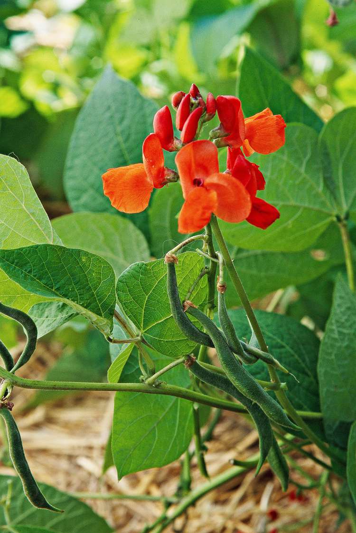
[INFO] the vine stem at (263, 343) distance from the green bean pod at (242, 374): 1.8 centimeters
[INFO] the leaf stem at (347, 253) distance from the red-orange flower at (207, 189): 19.0 centimeters
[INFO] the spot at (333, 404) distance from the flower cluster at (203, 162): 17.0 centimeters
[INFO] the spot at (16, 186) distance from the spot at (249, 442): 35.0 centimeters
